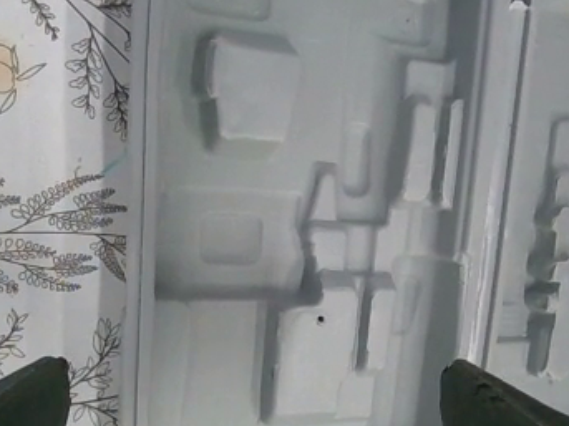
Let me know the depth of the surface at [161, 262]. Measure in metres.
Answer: Close to 0.207 m.
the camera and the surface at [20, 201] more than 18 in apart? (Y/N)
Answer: N
